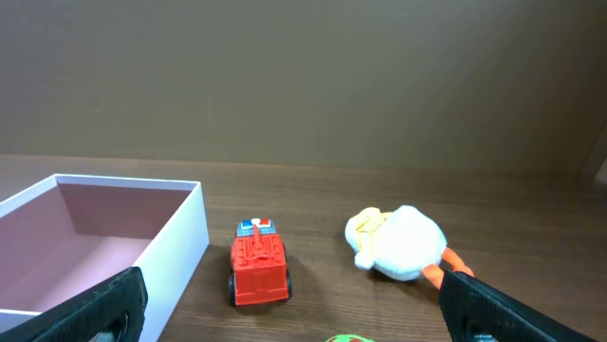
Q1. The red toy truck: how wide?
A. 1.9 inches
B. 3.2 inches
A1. A

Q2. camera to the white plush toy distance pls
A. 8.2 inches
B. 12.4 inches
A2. B

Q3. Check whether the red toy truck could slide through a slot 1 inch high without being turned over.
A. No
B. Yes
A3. A

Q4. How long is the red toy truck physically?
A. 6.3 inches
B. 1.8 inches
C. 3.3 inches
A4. C

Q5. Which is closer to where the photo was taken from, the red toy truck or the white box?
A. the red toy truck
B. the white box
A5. A

